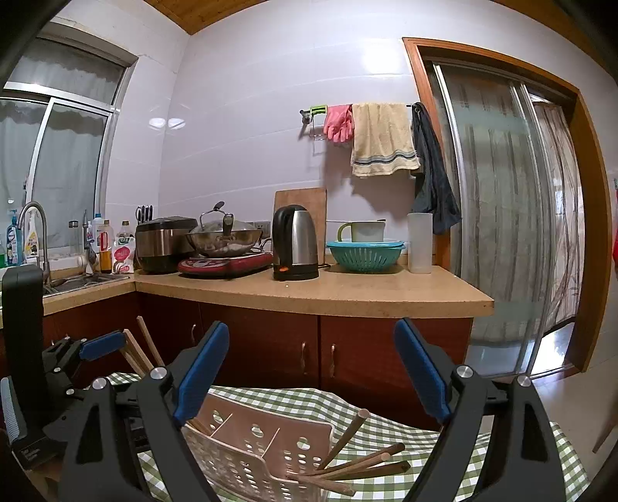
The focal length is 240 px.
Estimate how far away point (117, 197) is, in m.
1.068
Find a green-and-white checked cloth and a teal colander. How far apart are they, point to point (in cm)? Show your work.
Green-and-white checked cloth: at (378, 433), depth: about 37.8 cm
Teal colander: at (359, 256), depth: about 79.1 cm
Offset across the image: about 36.8 cm
Depth offset = 79.1 - 37.8 = 41.3 cm
Total distance = sqrt(offset across the image^2 + depth offset^2) = sqrt(36.8^2 + 41.3^2) = 55.3 cm
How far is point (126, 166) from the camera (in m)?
1.091
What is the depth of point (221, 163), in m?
1.222
